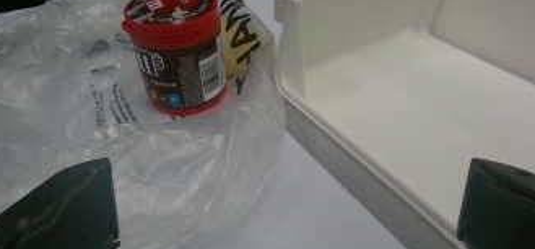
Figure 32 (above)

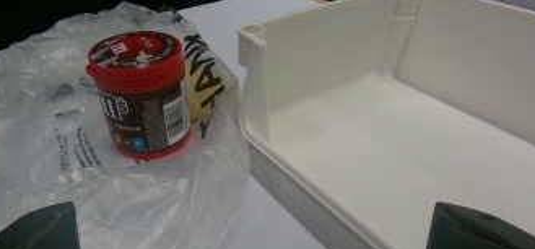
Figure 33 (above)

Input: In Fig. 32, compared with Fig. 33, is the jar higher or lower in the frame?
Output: higher
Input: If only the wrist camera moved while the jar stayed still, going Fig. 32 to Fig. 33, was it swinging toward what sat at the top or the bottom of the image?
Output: the top
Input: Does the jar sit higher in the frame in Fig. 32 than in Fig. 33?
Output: yes
